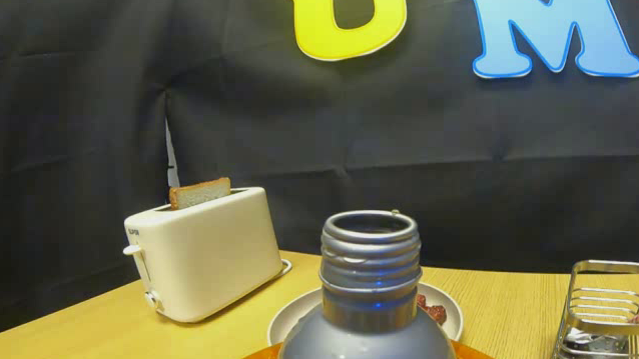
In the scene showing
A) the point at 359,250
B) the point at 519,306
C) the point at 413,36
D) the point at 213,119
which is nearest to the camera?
the point at 359,250

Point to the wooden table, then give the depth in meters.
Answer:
(123, 343), 0.340 meters

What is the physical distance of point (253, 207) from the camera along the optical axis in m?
0.46

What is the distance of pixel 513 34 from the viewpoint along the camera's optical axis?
17.31 inches

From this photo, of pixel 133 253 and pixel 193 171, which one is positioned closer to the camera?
pixel 133 253

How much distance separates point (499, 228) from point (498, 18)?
432mm

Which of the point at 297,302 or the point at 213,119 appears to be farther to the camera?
the point at 213,119

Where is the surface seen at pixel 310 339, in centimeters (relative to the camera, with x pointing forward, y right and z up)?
(9.1, -0.4, -5.6)

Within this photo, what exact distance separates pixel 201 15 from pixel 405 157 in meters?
0.82

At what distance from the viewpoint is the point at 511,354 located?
21.0cm

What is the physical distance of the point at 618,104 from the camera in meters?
0.35

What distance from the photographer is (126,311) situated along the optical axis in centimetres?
45.4

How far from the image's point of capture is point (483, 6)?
18.09 inches

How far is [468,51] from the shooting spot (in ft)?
1.60

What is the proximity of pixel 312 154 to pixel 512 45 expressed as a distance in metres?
0.45

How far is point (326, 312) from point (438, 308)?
239 mm

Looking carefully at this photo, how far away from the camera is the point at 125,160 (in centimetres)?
86.5

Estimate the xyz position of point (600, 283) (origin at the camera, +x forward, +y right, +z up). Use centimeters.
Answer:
(28.5, 35.6, -14.4)
